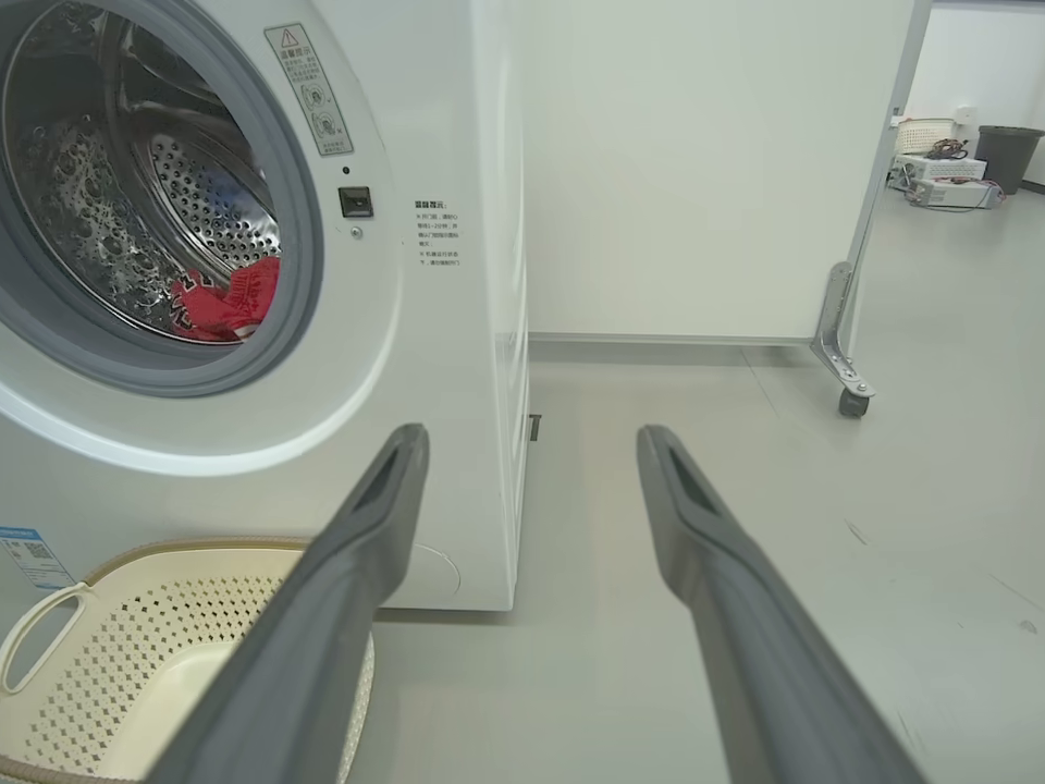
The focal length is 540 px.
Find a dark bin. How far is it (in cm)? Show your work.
Pixel: (1007, 158)
Edges: (976, 155), (1028, 163)
Span in the image = sqrt((1028 - 976)^2 + (163 - 155)^2) = 53 px
Real span: about 20.7 cm
Depth = focal length * real span / span in the image = 540 * 20.7 / 53 = 210.9 cm
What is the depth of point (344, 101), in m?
0.334
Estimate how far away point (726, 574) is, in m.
0.073
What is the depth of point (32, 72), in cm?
44.2
